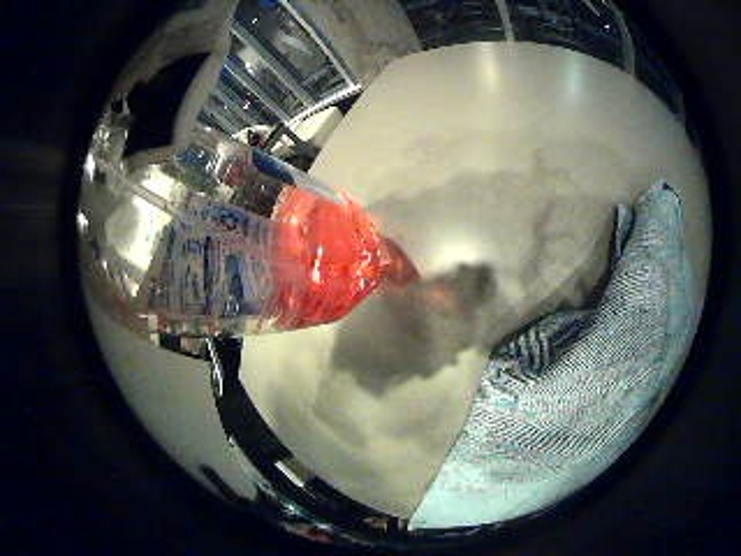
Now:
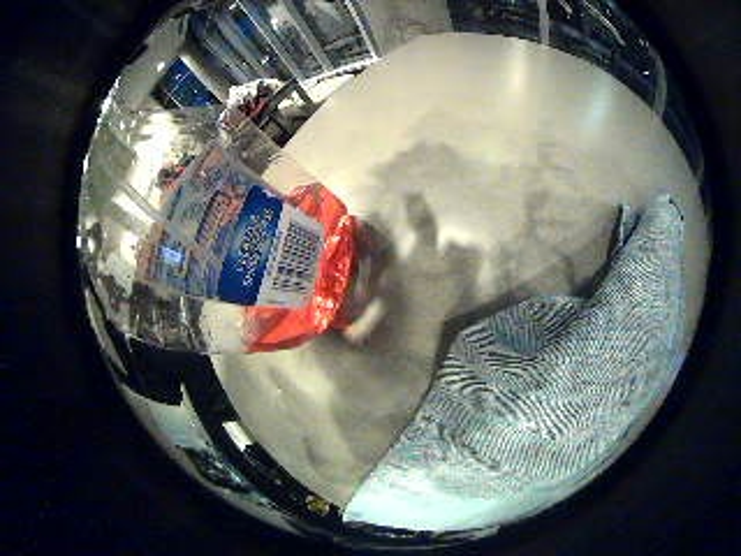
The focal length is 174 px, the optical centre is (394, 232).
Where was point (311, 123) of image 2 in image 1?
[309, 168]
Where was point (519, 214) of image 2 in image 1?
[523, 231]
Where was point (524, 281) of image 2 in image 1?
[537, 294]
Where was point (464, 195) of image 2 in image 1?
[469, 224]
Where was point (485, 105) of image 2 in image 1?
[471, 123]
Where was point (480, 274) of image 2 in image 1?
[497, 296]
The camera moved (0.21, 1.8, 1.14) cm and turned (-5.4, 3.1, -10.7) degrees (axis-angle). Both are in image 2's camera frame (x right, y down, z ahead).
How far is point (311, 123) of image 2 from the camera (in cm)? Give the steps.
In image 1: (309, 168)
Lens distortion: too large to triangulate
Depth by eye ≈ 26.0 cm
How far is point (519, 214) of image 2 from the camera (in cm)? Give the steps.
In image 1: (523, 231)
Lens distortion: too large to triangulate
Depth by eye ≈ 10.0 cm
